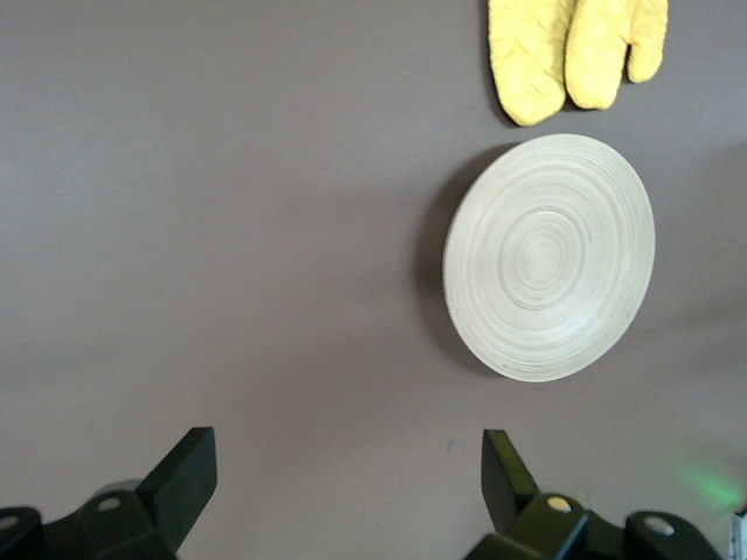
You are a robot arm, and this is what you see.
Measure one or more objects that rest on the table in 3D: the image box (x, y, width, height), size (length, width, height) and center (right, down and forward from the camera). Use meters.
white round plate: [444, 134, 211, 248]; [0.288, 0.283, 0.046]; [0.212, -0.023, 0.557] m

